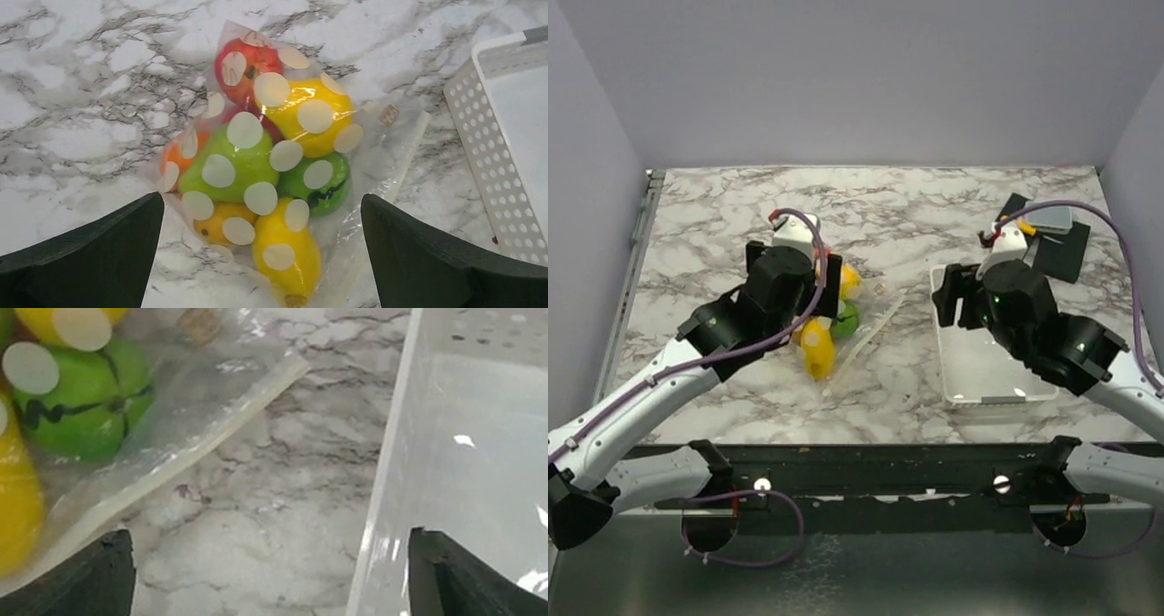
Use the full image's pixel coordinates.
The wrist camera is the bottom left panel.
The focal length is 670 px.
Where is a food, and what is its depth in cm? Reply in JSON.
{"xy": [12, 358], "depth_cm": 34.7}
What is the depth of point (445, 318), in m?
0.371
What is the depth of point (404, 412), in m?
0.338
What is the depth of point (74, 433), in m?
0.370
